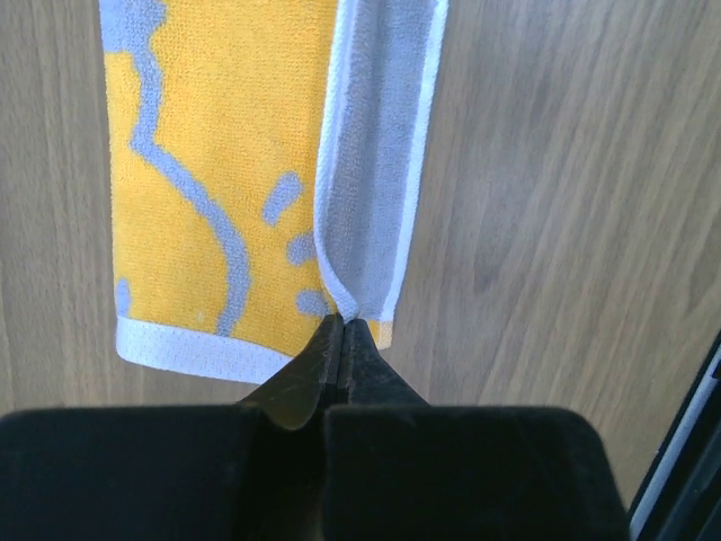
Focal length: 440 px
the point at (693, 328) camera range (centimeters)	19.4
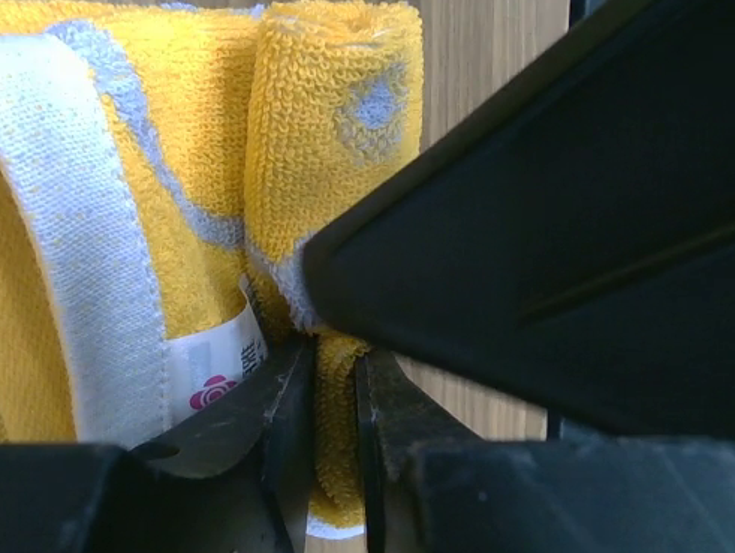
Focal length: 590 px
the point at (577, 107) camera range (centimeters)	6.2
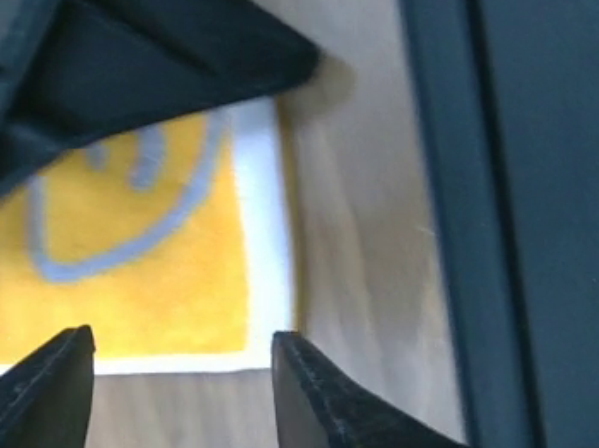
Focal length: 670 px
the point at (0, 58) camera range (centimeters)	16.4
